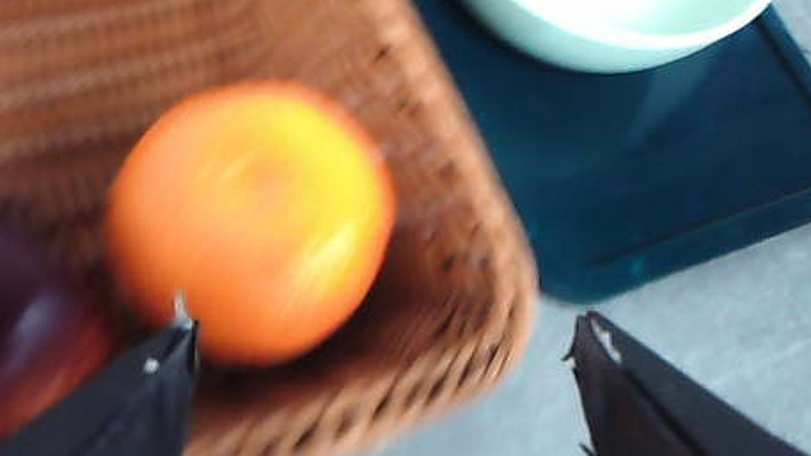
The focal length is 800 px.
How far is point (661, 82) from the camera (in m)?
0.336
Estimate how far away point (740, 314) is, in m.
0.298
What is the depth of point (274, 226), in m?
0.201
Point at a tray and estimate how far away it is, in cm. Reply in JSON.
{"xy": [639, 174], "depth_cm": 31.3}
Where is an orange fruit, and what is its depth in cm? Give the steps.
Pixel: (252, 204)
Edges: (135, 146), (368, 289)
Span in pixels = √((368 - 135)² + (289 - 146)²) = 273 px
Actual span ≈ 7.4 cm
Depth = focal length · actual span / span in pixels = 800 · 7.4 / 273 = 21.7 cm
